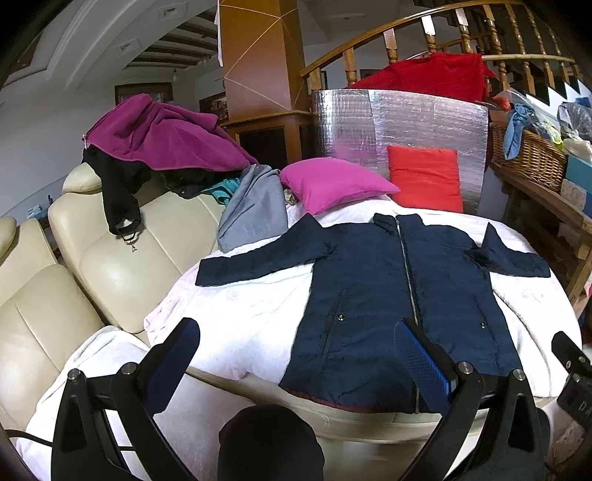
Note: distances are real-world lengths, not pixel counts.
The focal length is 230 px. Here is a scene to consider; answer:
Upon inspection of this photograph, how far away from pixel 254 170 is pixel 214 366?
28.08 inches

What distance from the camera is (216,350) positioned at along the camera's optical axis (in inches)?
16.26

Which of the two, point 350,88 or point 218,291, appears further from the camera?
point 350,88

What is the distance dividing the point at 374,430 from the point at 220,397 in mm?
313

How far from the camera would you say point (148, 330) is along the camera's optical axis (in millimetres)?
462

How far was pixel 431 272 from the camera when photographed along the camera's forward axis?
490 mm

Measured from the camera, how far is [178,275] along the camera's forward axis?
0.584m

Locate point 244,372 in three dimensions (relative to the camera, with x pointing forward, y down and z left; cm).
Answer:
(37.6, 22.0, 9.6)

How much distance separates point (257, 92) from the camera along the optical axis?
0.925 meters

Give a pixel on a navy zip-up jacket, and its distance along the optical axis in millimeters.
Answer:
[385, 292], 458 millimeters

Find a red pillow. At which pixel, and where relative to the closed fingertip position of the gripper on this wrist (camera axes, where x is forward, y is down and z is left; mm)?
(426, 178), offset (808, -408, -640)

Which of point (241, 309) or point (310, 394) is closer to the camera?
point (310, 394)

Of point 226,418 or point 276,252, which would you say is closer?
point 226,418

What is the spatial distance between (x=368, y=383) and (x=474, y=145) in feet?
4.196

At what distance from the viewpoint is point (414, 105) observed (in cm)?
87.4

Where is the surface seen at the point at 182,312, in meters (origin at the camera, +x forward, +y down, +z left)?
(0.502, 0.145, 0.280)

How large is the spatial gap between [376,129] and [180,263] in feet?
3.680

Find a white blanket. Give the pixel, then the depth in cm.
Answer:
(244, 314), 47.9 cm

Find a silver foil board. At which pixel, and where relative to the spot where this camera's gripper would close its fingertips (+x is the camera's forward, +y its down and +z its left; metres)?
(399, 121), offset (0.827, -0.734, -0.549)

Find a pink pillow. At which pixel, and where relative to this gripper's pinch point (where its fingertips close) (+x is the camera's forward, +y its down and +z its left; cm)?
(332, 183), offset (61.7, -27.8, -12.8)

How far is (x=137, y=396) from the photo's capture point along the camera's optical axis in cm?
5.0

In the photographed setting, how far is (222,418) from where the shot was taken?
1.004ft

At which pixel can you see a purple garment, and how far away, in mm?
[163,137], 559 mm
